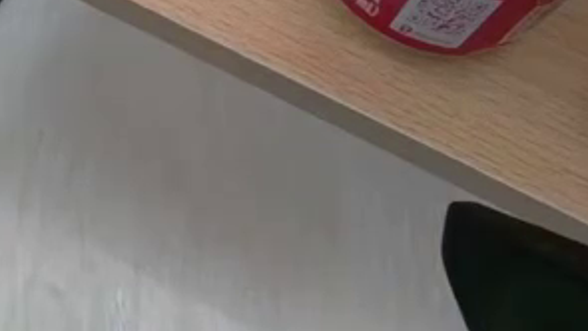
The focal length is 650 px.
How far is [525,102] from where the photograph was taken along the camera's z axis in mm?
181

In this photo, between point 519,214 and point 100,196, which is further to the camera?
point 100,196

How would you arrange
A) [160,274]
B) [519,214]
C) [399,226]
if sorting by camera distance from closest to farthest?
[519,214], [160,274], [399,226]

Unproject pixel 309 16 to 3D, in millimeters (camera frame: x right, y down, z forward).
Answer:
(3, -39, 172)

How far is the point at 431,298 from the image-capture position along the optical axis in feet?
1.043

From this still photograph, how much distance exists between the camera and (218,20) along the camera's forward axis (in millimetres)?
164

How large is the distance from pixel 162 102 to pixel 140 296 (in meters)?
0.096

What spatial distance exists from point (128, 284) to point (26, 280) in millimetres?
44

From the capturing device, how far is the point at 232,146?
0.316 m

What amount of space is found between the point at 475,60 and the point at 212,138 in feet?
0.521

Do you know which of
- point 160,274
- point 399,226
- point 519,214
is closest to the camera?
point 519,214

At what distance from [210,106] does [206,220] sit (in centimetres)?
5.9

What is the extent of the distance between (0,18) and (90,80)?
5.8 cm

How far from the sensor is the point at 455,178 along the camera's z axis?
0.175 m

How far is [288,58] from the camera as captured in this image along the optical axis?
0.543 feet

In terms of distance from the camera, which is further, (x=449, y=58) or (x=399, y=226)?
(x=399, y=226)

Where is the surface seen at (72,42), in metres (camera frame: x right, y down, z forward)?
(-0.112, -0.062, 0.310)

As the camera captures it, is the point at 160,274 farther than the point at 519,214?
Yes

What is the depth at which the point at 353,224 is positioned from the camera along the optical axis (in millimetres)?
320

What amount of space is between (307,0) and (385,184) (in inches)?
6.76

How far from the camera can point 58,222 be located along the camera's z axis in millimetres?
277

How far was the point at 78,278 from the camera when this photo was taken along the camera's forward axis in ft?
0.890

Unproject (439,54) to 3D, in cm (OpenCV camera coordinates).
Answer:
(3.7, -2.9, 17.9)
